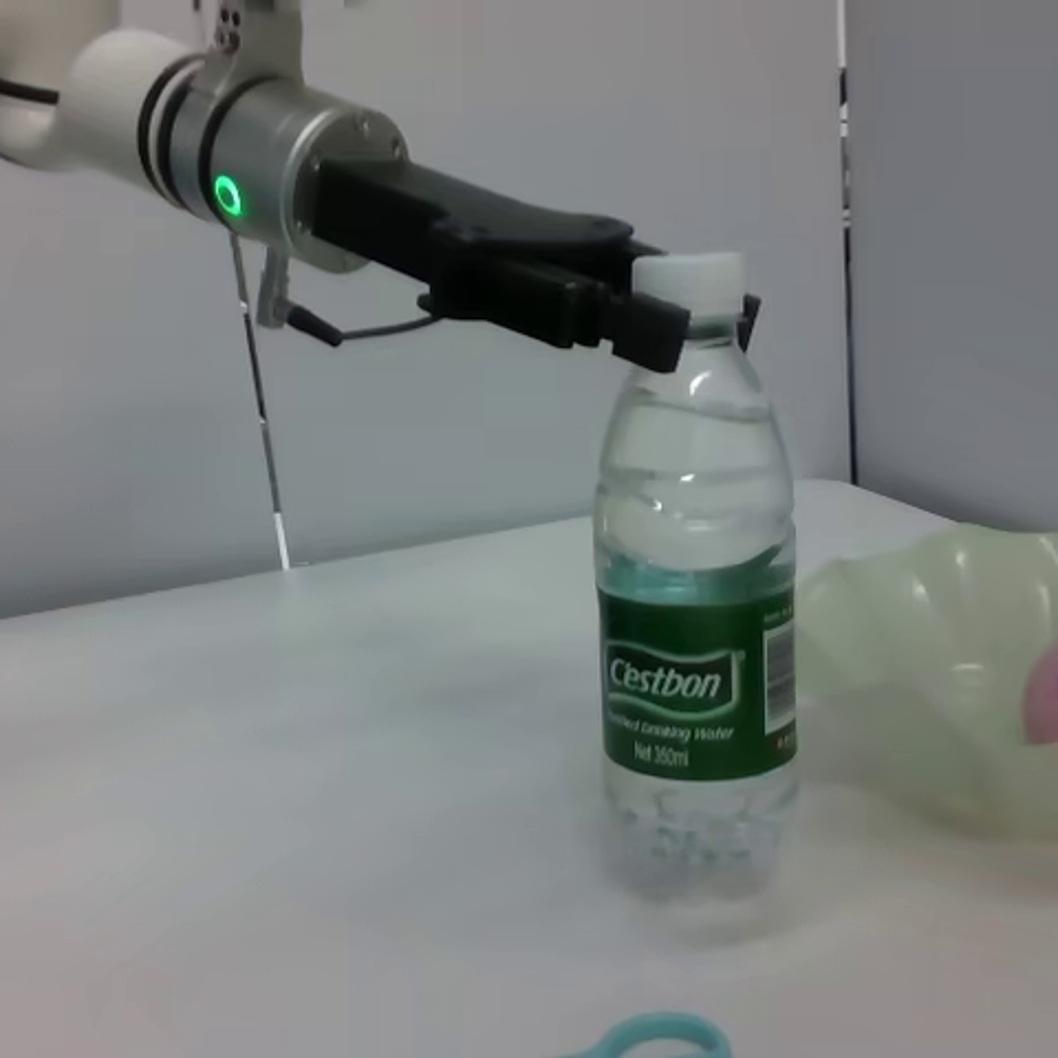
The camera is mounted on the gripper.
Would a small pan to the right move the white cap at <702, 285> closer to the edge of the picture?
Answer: no
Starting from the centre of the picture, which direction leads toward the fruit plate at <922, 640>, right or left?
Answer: right
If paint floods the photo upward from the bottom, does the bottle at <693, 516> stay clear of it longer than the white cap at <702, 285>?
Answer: no
